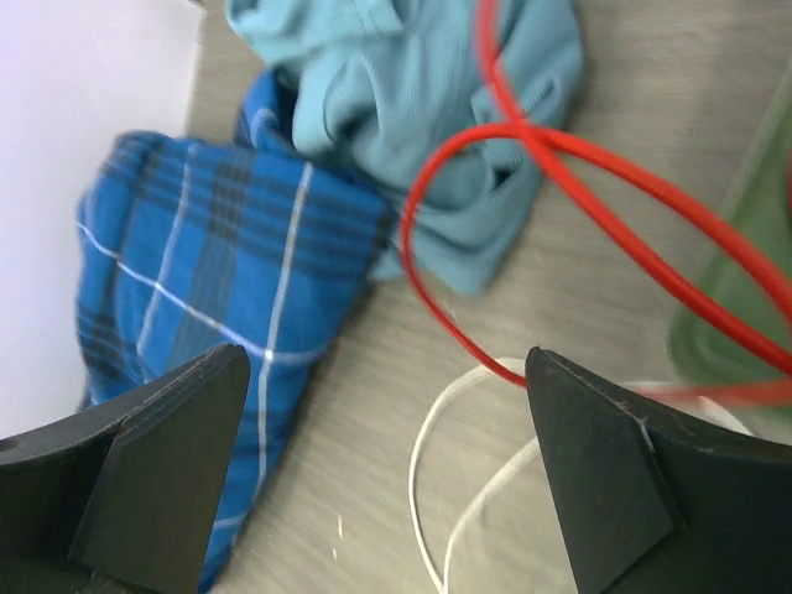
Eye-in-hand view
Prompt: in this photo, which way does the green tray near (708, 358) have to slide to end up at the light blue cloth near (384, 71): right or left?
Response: Left

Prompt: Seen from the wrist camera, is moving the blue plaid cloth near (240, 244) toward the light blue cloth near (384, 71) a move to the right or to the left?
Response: Right

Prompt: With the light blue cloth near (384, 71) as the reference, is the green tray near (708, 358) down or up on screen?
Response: Down

